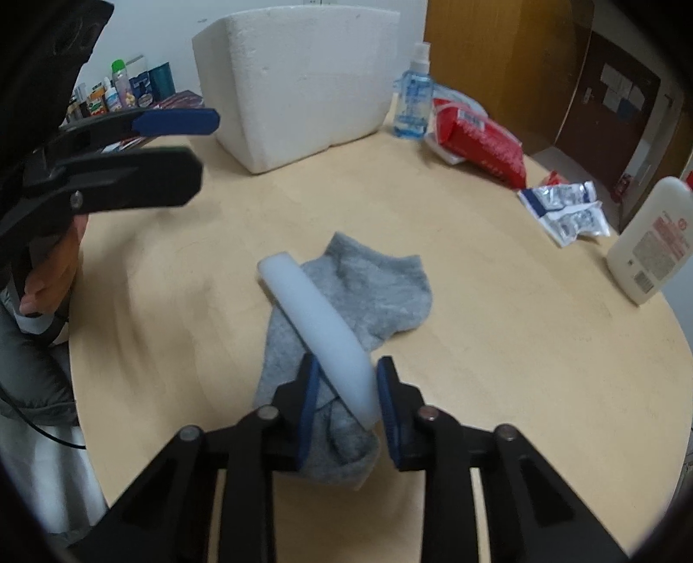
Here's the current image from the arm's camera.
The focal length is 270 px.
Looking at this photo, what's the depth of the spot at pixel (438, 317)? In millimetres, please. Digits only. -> 150
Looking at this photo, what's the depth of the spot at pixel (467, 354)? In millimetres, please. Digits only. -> 138
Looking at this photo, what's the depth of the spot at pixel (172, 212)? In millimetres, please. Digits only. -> 200
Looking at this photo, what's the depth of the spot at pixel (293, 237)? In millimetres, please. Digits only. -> 181
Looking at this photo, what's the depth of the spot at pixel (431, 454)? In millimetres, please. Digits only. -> 66
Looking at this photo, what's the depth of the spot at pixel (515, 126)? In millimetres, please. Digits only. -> 1307
